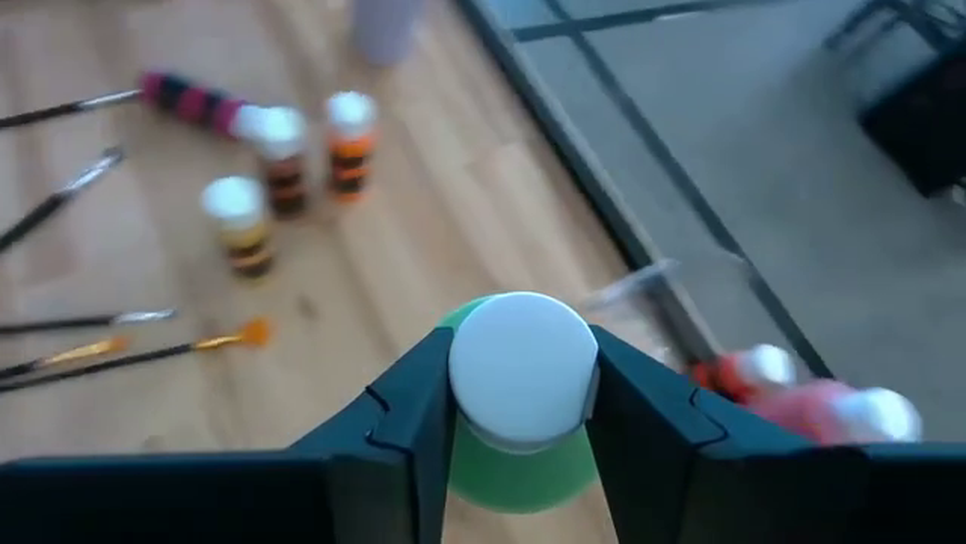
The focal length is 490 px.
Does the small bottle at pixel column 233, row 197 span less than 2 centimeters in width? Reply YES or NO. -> NO.
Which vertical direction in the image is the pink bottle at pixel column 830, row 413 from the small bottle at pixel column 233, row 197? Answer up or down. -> down
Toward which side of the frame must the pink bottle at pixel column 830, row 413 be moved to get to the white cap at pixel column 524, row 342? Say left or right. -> left
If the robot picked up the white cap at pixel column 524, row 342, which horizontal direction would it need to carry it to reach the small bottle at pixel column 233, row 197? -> left
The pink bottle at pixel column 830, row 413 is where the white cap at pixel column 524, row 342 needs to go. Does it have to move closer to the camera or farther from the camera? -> farther
